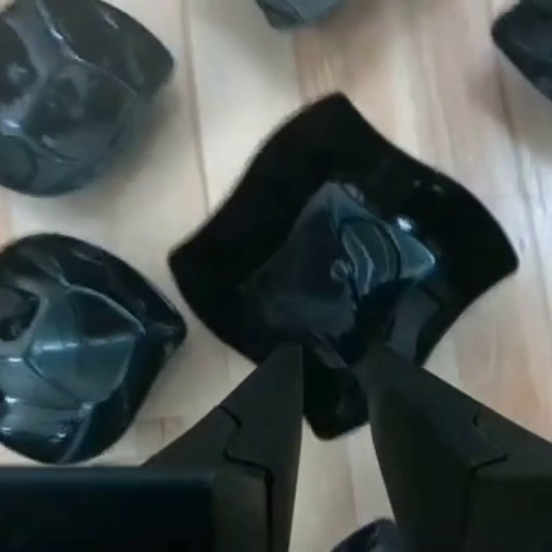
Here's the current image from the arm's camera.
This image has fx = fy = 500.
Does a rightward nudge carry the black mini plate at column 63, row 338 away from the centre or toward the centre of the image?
toward the centre

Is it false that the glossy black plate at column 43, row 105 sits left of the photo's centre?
no

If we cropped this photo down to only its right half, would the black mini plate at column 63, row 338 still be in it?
no

